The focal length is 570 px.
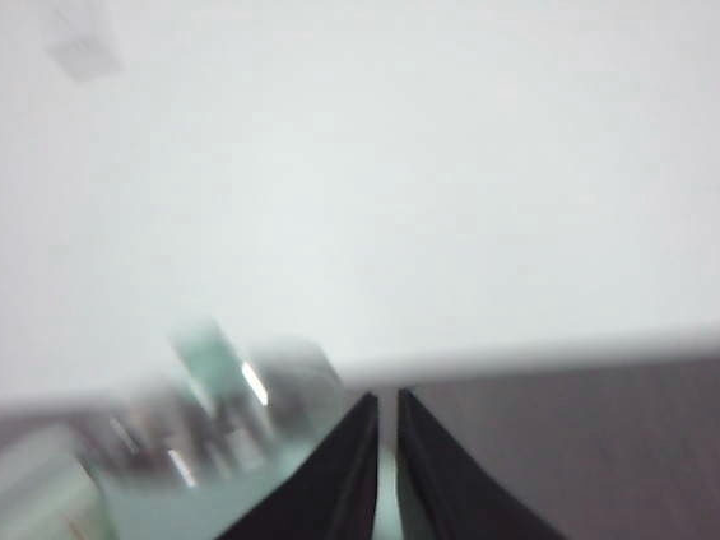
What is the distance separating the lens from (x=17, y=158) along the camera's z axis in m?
0.850

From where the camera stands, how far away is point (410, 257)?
76.6 cm

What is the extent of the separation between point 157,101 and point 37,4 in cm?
21.6

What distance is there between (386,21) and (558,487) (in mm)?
549

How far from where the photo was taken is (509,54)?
67.0cm

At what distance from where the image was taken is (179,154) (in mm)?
806

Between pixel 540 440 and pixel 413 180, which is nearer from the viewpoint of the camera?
pixel 540 440

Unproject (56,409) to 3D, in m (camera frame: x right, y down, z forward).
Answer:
(-0.441, 0.204, 0.861)

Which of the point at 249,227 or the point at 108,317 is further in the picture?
the point at 108,317

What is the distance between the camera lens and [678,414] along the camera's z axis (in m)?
0.528

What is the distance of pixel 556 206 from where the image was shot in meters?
0.696

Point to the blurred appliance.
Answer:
(209, 401)

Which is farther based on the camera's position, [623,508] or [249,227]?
[249,227]

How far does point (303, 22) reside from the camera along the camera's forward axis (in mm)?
724

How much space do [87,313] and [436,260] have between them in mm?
530

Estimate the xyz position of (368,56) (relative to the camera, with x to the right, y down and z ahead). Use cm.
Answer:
(1.1, -26.4, 71.4)

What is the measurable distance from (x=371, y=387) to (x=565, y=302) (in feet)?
0.899

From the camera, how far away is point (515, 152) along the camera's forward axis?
0.694m
